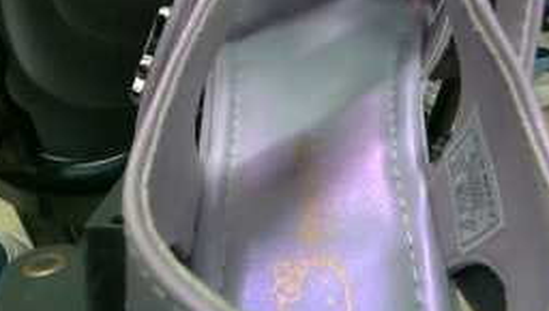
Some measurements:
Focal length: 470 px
camera depth of the point at 97,18: 19.4 cm
the point at 224,258 z-depth: 8.6 cm
estimated depth of the point at 359,119: 10.4 cm
spatial distance the point at 97,18 to the point at 224,258: 14.8 cm
